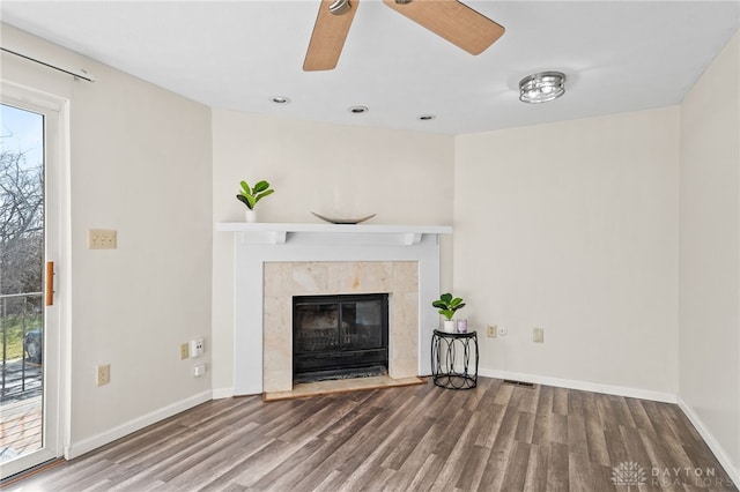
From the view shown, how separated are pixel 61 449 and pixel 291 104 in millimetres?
2572

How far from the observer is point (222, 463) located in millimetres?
2256

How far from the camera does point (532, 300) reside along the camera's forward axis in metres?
3.63

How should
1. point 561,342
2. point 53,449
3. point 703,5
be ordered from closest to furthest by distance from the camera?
1. point 703,5
2. point 53,449
3. point 561,342

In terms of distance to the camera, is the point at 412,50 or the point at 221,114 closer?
the point at 412,50

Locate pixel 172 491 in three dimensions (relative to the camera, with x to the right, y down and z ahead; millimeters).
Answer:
(-938, 1169, 1989)

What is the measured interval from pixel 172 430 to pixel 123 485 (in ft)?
2.10

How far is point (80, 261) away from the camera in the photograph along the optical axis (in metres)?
2.36

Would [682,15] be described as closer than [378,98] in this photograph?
Yes

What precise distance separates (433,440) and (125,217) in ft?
7.67

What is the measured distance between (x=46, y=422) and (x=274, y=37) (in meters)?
2.38

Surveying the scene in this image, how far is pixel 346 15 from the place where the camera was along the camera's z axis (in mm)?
1562

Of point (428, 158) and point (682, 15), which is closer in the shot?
point (682, 15)

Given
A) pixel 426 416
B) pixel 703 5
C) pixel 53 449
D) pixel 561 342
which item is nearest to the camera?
pixel 703 5

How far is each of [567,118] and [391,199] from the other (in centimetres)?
159

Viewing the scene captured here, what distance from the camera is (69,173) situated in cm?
231

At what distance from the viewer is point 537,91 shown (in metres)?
2.63

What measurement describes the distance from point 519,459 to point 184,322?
7.73ft

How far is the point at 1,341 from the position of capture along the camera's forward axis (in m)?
2.11

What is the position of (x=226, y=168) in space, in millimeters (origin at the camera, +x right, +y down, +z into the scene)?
(-1121, -608, 3256)

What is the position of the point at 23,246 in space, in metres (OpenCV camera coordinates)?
(-1.80, 0.00, 2.17)

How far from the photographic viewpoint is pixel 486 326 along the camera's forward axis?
3793 mm

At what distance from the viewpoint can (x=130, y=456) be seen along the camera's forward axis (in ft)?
7.63
